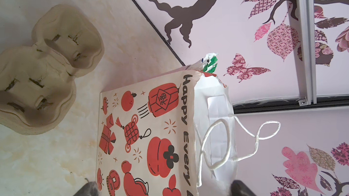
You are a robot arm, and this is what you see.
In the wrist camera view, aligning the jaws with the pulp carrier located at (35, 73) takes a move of 20.1 cm to the left and 0.5 cm up.
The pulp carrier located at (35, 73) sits 26.1 cm from the camera.
